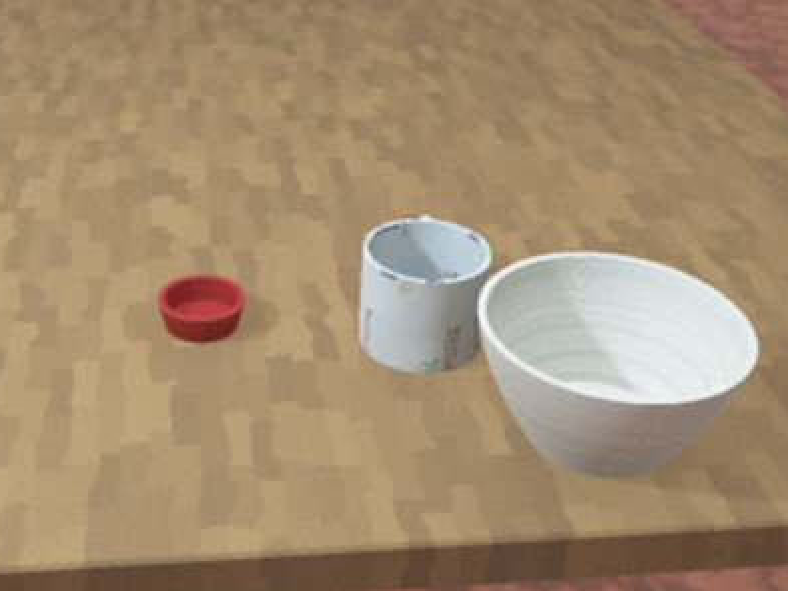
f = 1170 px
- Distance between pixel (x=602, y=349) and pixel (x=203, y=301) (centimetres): 23.8
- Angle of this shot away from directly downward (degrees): 59
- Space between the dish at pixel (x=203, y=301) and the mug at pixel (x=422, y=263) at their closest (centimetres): 6.8
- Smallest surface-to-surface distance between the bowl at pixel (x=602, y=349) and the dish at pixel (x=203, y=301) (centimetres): 15.0
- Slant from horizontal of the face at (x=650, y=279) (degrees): 78
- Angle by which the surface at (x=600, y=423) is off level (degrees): 72
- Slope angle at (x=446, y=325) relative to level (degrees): 90
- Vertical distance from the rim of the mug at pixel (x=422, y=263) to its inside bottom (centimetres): 5.4
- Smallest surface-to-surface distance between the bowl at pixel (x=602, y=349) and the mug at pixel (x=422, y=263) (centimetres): 1.7
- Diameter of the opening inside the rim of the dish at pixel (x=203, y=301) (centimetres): 4.3
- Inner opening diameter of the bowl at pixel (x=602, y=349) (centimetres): 13.1
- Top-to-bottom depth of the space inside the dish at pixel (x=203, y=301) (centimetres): 1.4
